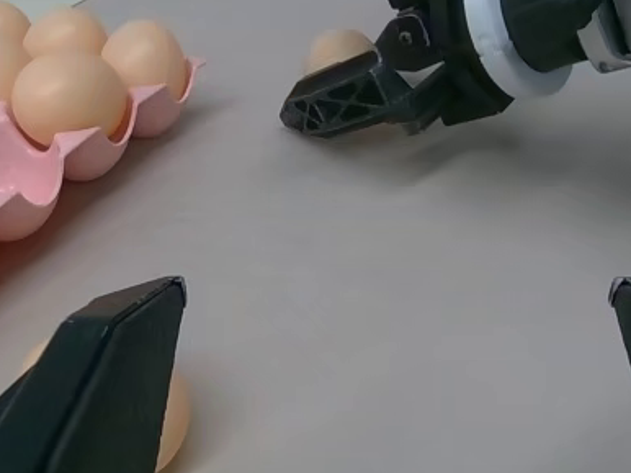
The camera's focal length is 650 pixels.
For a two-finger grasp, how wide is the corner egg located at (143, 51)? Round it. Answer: Close to 4 cm.
